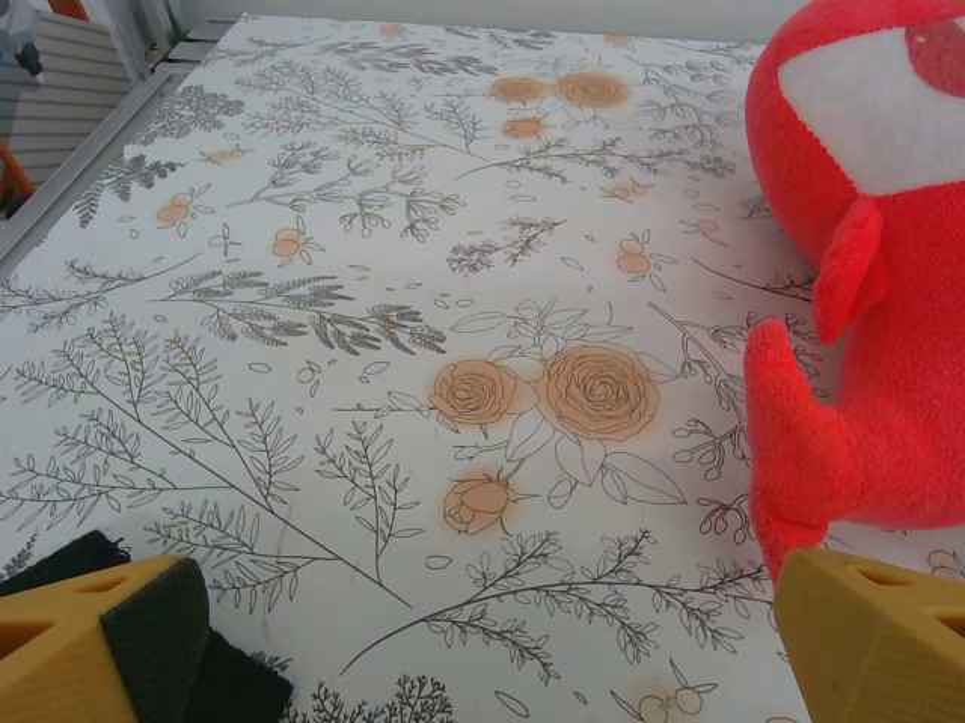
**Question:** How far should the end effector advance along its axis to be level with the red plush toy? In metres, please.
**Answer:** 0.122 m forward.

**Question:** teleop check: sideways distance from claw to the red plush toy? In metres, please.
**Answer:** Best guess: 0.109 m to the right.

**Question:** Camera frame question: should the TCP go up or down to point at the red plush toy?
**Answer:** Up, as the camera sees it.

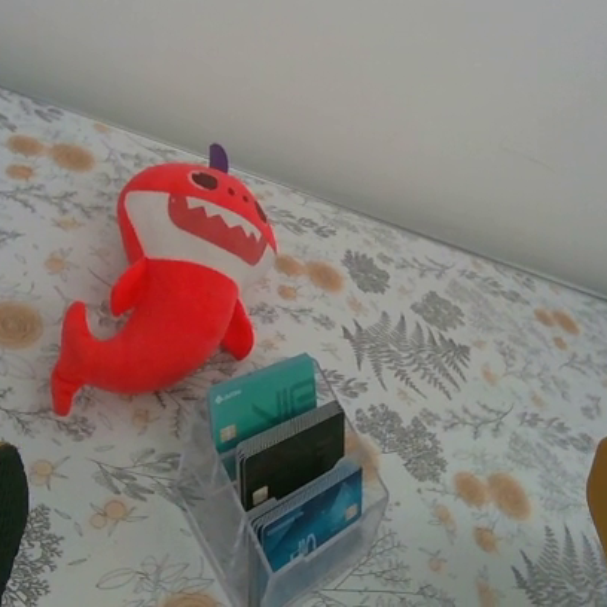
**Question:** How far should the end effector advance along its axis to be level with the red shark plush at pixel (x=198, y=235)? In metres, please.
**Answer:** 0.306 m forward.

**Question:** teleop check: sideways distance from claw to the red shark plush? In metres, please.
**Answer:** Best guess: 0.071 m to the left.

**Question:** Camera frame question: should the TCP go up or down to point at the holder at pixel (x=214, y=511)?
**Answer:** Down, as the camera sees it.

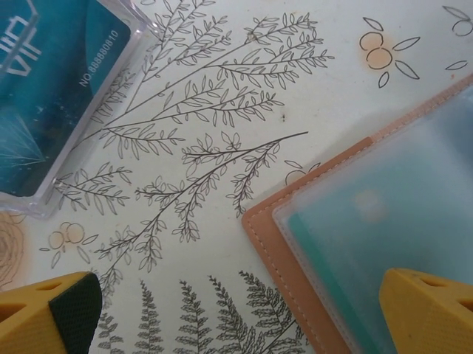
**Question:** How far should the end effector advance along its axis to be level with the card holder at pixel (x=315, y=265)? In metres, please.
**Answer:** 0.011 m forward.

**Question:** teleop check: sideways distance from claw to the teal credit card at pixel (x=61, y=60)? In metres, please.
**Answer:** Best guess: 0.072 m to the left.

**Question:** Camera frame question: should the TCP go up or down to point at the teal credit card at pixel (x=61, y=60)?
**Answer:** Up, as the camera sees it.

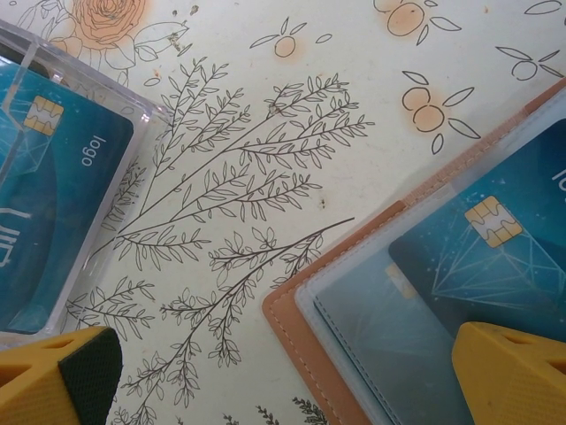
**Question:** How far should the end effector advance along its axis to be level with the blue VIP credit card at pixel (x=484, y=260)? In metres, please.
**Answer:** 0.010 m forward.

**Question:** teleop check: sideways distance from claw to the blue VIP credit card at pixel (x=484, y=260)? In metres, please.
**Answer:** Best guess: 0.054 m to the right.

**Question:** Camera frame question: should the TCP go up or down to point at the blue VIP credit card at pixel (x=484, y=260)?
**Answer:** Up, as the camera sees it.

